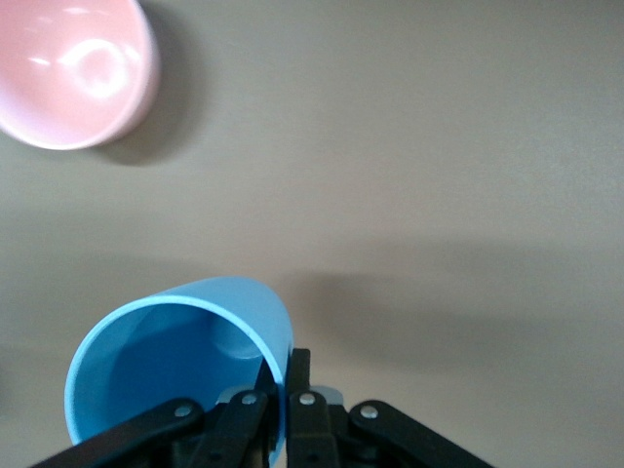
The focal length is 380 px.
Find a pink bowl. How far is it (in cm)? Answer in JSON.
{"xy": [68, 68], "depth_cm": 29.7}
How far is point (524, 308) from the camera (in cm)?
32.1
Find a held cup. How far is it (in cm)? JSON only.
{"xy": [180, 362], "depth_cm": 18.5}
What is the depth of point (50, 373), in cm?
35.6
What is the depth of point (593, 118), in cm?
29.5
